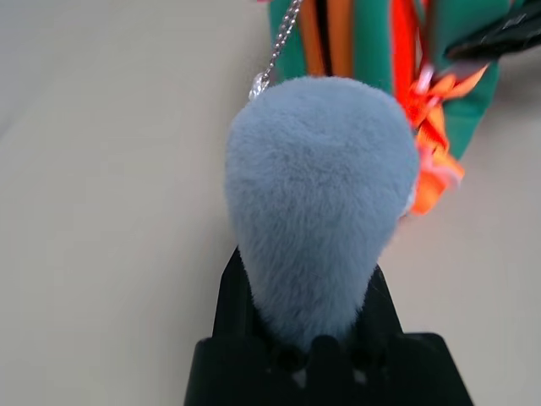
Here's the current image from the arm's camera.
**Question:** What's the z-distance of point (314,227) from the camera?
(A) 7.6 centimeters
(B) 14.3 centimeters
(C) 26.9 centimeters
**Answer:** A

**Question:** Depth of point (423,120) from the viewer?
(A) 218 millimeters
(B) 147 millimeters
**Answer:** A

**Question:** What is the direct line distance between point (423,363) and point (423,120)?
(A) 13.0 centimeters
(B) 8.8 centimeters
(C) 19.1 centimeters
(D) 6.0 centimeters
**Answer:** C

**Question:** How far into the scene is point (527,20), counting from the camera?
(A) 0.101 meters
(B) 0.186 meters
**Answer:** B

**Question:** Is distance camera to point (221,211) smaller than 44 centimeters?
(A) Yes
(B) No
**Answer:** A

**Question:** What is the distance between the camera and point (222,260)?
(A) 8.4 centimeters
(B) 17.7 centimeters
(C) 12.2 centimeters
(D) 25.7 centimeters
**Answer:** D

